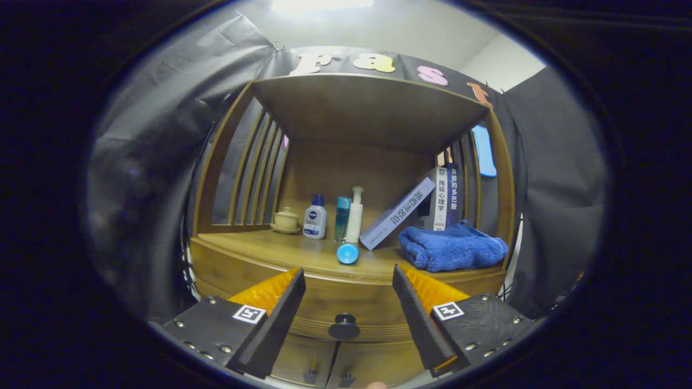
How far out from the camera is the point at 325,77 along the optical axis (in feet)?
0.85

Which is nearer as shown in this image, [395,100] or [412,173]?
[395,100]

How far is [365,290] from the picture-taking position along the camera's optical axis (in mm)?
191

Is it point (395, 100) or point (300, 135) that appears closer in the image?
point (395, 100)

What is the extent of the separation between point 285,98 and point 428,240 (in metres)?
0.45

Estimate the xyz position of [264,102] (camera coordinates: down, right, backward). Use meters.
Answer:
(-0.287, -0.216, -0.337)

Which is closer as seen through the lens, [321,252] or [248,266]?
[248,266]

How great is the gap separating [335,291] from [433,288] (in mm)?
134

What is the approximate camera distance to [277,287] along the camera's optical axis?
0.340 ft

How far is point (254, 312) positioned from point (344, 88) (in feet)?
1.35

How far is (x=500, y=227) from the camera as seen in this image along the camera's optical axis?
23.1cm

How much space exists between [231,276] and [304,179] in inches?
17.91

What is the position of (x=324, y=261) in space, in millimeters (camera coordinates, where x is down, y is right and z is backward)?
(102, -39, -250)

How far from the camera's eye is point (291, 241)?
38.0 cm

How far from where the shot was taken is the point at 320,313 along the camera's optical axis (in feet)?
0.61

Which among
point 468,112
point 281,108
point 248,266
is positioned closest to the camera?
point 248,266

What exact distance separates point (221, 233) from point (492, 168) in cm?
103.8

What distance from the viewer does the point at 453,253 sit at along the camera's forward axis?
210 mm

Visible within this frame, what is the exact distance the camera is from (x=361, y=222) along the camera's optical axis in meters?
0.52

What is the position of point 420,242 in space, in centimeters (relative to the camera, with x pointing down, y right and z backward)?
(7.5, 11.2, -26.1)

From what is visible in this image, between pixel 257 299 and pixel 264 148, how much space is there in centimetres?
46.9

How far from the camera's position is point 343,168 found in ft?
1.97

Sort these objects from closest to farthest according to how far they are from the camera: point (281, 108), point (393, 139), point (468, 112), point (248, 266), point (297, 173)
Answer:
1. point (248, 266)
2. point (468, 112)
3. point (281, 108)
4. point (393, 139)
5. point (297, 173)
